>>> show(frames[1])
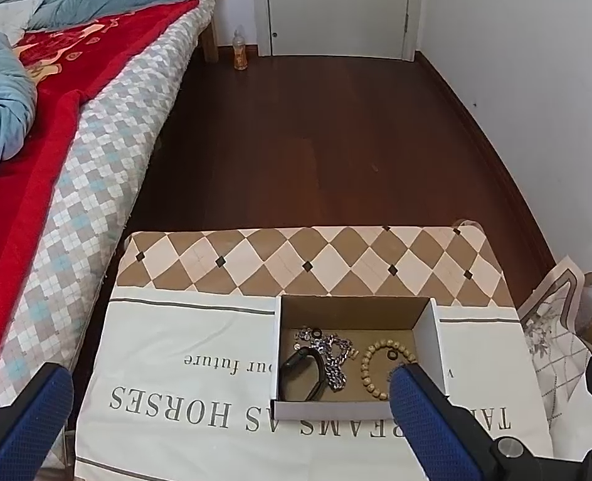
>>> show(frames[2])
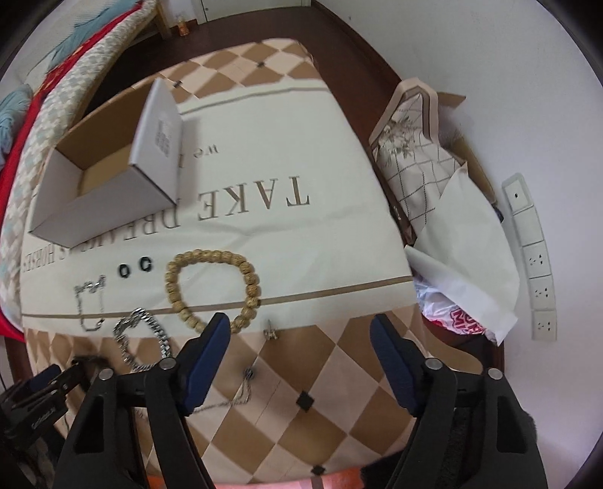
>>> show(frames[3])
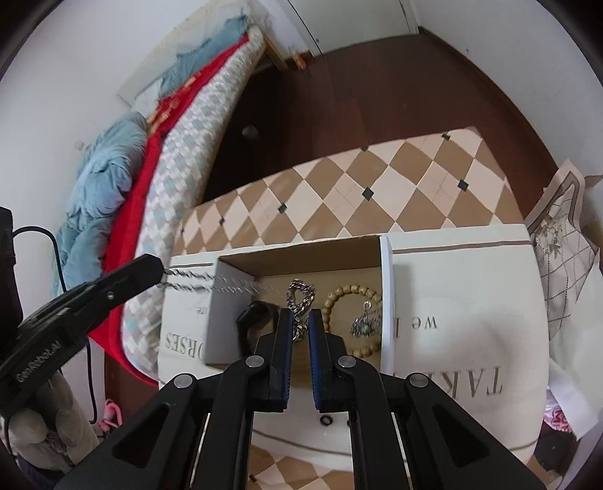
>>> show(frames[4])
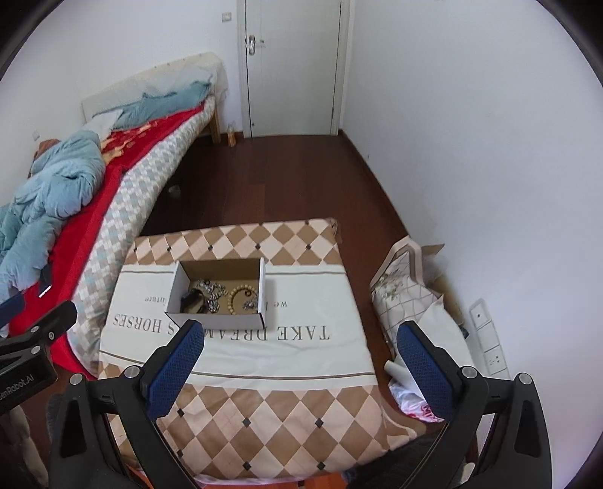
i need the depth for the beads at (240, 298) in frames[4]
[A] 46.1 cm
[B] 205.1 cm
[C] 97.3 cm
A

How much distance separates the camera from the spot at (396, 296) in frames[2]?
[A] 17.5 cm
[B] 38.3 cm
A

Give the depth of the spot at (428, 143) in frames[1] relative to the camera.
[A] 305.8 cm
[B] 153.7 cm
B

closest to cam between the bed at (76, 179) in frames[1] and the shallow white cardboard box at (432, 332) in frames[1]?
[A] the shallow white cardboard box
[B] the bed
A

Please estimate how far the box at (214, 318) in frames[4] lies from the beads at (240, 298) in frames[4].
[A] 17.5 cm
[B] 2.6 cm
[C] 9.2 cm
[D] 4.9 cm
C

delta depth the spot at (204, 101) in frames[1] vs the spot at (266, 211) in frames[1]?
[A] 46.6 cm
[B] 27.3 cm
A

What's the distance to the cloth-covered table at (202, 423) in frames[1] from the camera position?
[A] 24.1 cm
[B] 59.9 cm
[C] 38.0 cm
C

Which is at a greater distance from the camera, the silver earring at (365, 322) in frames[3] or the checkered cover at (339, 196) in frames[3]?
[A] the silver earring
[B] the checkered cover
B

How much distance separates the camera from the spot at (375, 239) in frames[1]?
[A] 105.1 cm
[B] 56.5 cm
B

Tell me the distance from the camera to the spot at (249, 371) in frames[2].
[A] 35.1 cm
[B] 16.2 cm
B

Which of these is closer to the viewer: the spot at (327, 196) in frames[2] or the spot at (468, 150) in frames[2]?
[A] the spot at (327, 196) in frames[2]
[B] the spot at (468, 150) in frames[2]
A

